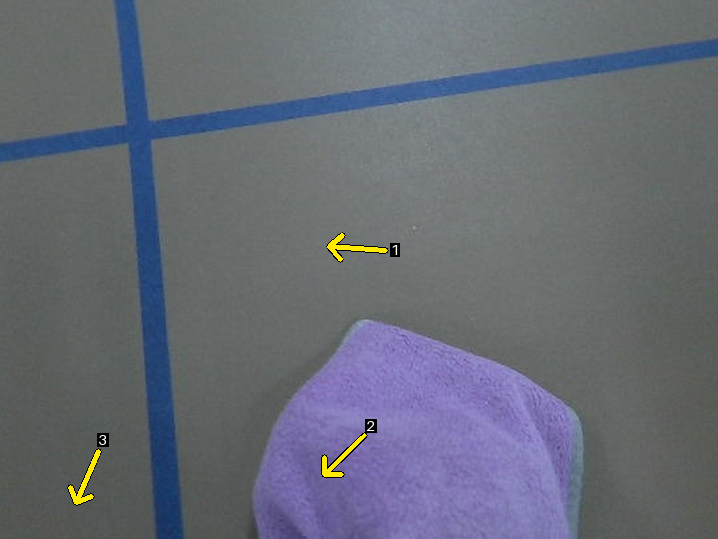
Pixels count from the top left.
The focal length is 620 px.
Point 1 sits 272 mm from the camera.
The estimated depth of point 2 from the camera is 203 mm.
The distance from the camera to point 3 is 236 mm.
